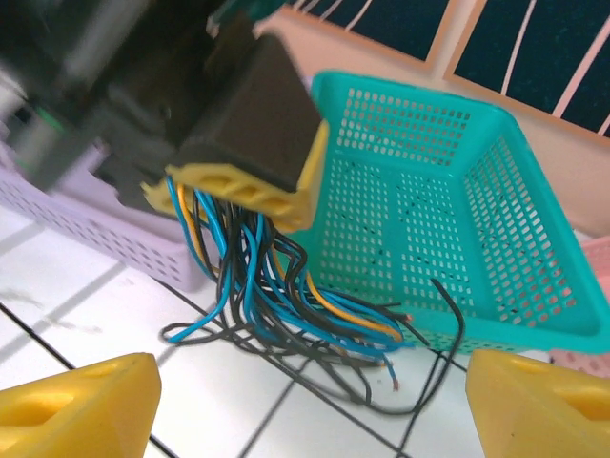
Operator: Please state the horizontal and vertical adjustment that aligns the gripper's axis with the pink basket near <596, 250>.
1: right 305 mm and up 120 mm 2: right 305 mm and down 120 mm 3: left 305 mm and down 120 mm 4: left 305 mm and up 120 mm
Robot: 2
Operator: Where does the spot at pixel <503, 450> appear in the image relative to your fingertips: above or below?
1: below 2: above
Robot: 1
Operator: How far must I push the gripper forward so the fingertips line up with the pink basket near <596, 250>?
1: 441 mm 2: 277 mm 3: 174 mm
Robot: 2
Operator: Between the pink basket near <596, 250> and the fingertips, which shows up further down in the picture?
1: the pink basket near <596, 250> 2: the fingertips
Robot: 2
